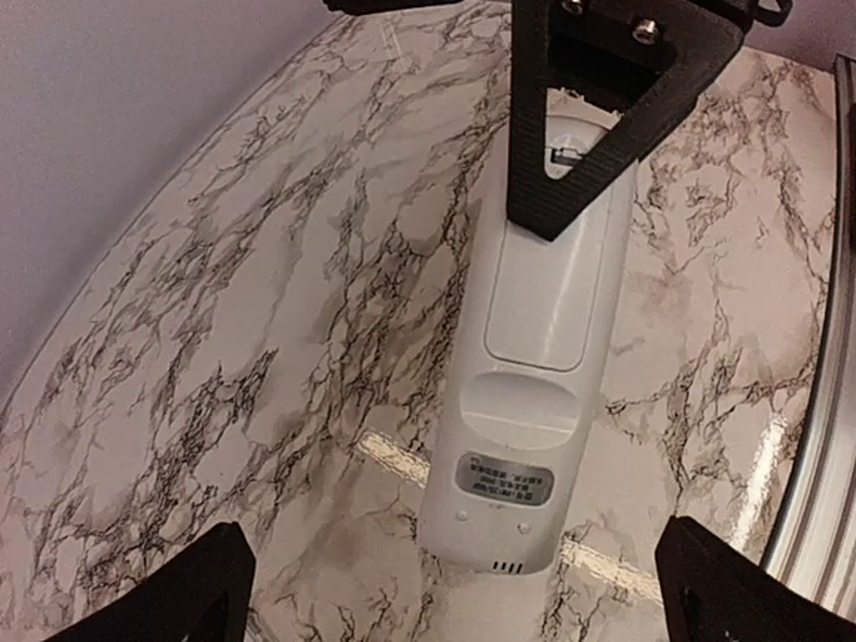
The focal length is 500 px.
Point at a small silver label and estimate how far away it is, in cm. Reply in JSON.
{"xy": [497, 479], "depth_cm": 13.3}
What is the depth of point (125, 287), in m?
0.479
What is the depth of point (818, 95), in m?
0.422
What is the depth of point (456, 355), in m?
0.141
